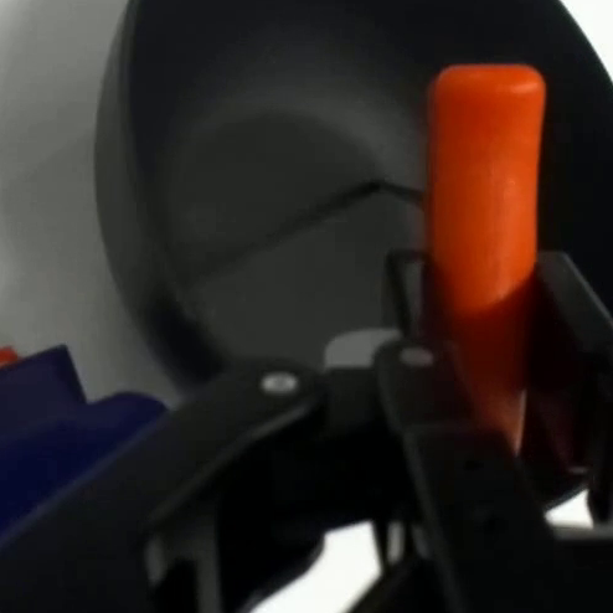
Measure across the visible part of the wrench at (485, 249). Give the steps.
True size ≈ 1.8 cm
Edges: (428, 248), (536, 251)
Apparent size = √((536 - 428)² + (251 - 248)²) = 108 px
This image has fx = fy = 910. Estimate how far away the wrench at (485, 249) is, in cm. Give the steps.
Depth = focal length × true size / apparent size = 910 × 1.8 / 108 = 15.2 cm
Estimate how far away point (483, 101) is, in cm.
14.4
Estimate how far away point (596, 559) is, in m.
0.09
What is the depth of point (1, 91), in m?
0.24
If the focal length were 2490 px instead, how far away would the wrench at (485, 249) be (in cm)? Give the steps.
Depth = focal length × true size / apparent size = 2490 × 1.8 / 108 = 41.5 cm
